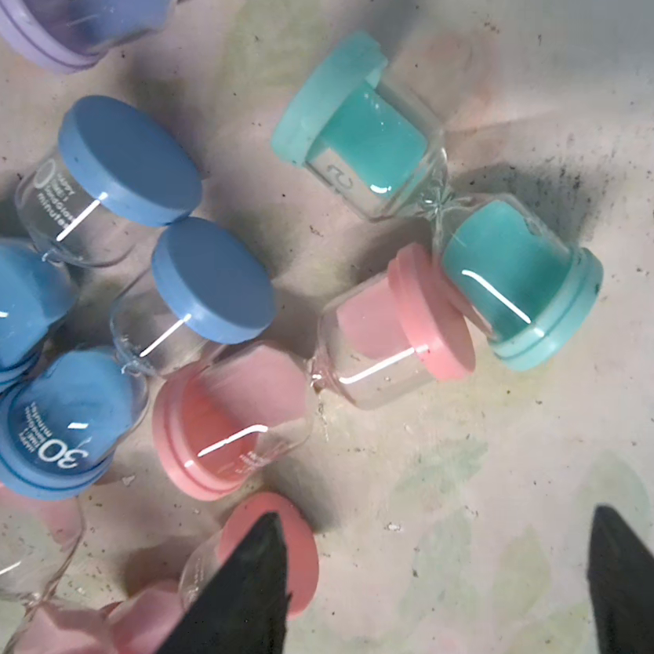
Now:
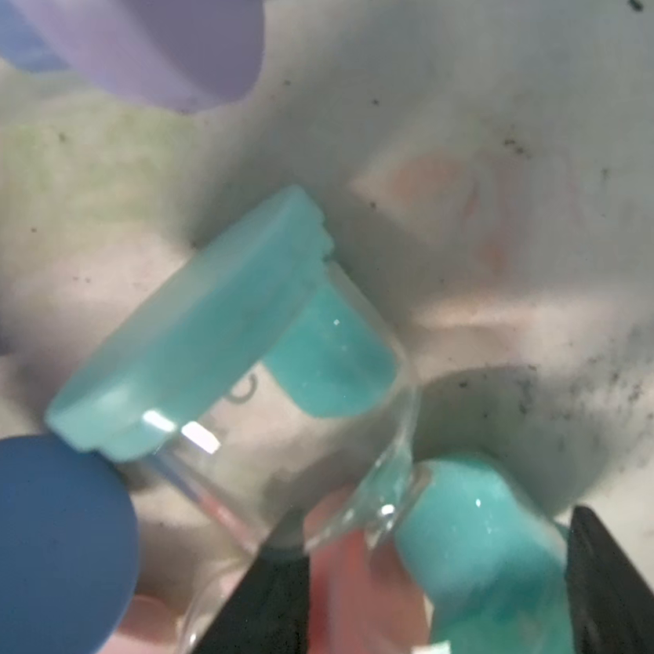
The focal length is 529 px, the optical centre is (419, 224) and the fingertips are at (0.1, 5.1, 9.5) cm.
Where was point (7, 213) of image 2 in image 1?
[222, 84]
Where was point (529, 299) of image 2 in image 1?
[506, 120]
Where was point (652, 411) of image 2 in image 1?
[589, 196]
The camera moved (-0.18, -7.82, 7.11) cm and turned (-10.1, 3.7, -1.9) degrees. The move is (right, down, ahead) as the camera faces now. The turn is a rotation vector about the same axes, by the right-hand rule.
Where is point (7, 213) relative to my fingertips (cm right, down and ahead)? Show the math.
In image 1: (222, 84)
Lens distortion: small
Without the rotation = (222, 84) rotated by (10.1, -3.7, 1.9) degrees = (174, -35)
Parallax in y = -35 − 213 = -248 px
Pixels from centre = -35 − 224 = -259 px
Depth = (focal length × move down − pixels from centre × move ahead) ÷ parallax = (529 × (-7.82) − (-259) × 7.11) ÷ (-248) = (-4136.78 − (-1841.49)) ÷ (-248) = -2295.29 ÷ (-248) = 9.3 cm
Right of the camera = (x − centre x) × depth ÷ focal length = (7 − 419) × 9.3 ÷ 529 = -7.2 cm
Down from the camera = (y − centre y) × depth ÷ focal length = (213 − 224) × 9.3 ÷ 529 = -0.2 cm
Offset = (right, down, depth) − fingertips = (-7.2, -0.2, 9.3) − (0.1, 5.1, 9.5) = (-7.3, -5.3, -0.2) cm
If I closed now, would that point be between the fingertips? no
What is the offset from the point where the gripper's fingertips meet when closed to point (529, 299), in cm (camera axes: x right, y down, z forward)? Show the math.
In image 1: (506, 120)
Lens distortion: small
Without the rotation = (506, 120) rotated by (10.1, -3.7, 1.9) degrees = (480, 23)
Parallax in y = 23 − 299 = -276 px
Pixels from centre = 23 − 224 = -201 px
Depth = (focal length × move down − pixels from centre × move ahead) ÷ parallax = (529 × (-7.82) − (-201) × 7.11) ÷ (-276) = (-4136.78 − (-1429.11)) ÷ (-276) = -2707.67 ÷ (-276) = 9.8 cm
Right of the camera = (x − centre x) × depth ÷ focal length = (529 − 419) × 9.8 ÷ 529 = 2.0 cm
Down from the camera = (y − centre y) × depth ÷ focal length = (299 − 224) × 9.8 ÷ 529 = 1.4 cm
Offset = (right, down, depth) − fingertips = (2.0, 1.4, 9.8) − (0.1, 5.1, 9.5) = (1.9, -3.7, 0.3) cm
If I closed now, would that point be between the fingertips? no
